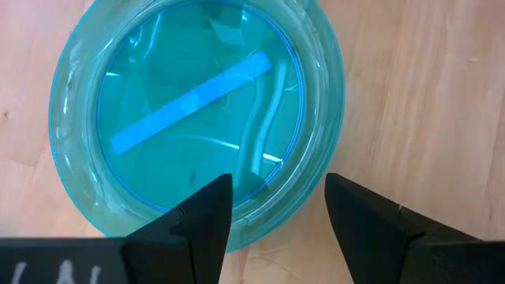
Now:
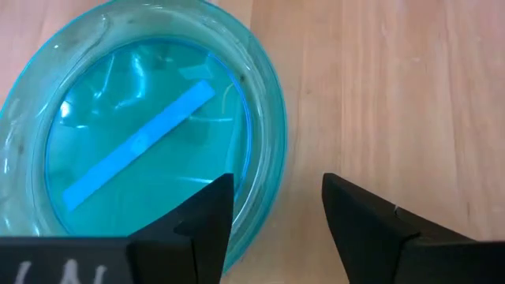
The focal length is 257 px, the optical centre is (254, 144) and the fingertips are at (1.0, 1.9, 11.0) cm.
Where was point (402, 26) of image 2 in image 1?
[468, 22]
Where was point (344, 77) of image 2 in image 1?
[396, 65]
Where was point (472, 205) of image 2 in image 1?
[494, 209]
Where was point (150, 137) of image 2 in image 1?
[201, 99]
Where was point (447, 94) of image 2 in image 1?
[499, 100]
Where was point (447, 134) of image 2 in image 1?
[488, 139]
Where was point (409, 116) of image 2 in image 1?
[453, 115]
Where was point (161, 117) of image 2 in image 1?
[216, 82]
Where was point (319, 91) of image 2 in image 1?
[368, 74]
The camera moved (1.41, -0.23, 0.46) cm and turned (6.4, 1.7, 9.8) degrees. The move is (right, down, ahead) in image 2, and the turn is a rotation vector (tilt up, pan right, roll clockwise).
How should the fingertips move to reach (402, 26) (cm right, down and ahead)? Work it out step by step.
Match in image 1: (468, 22)
Lens distortion: small
Without the rotation = (468, 22) rotated by (-6.4, -1.7, -9.8) degrees = (425, 27)
Shift in x = 425 - 402 = 23 px
Pixels from centre = 425 - 254 = 171 px
Depth = (focal length · move right - pixels from centre · move ahead) / shift = (257 · 1.41 - 171 · 0.46) / 23 = (362.37 - 78.66) / 23 = 283.71 / 23 = 12.3 cm
Right of the camera ≈ 7.2 cm
Down from the camera ≈ -5.8 cm
Offset = (right, down, depth) - fingertips = (7.2, -5.8, 12.3) - (1.0, 1.9, 11.0) = (6.2, -7.7, 1.3) cm
If I closed now, would that point be between the fingertips? no
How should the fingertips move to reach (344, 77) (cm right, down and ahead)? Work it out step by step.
Match in image 1: (396, 65)
Lens distortion: small
Without the rotation = (396, 65) rotated by (-6.4, -1.7, -9.8) degrees = (370, 75)
Shift in x = 370 - 344 = 26 px
Pixels from centre = 370 - 254 = 116 px
Depth = (focal length · move right - pixels from centre · move ahead) / shift = (257 · 1.41 - 116 · 0.46) / 26 = (362.37 - 53.36) / 26 = 309.01 / 26 = 11.9 cm
Right of the camera = (x - centre x) · depth / focal length = (344 - 254) · 11.9 / 257 = 4.2 cm
Down from the camera = (y - centre y) · depth / focal length = (77 - 144) · 11.9 / 257 = -3.1 cm
Offset = (right, down, depth) - fingertips = (4.2, -3.1, 11.9) - (1.0, 1.9, 11.0) = (3.2, -5.0, 0.9) cm
If I closed now, would that point be between the fingertips? no
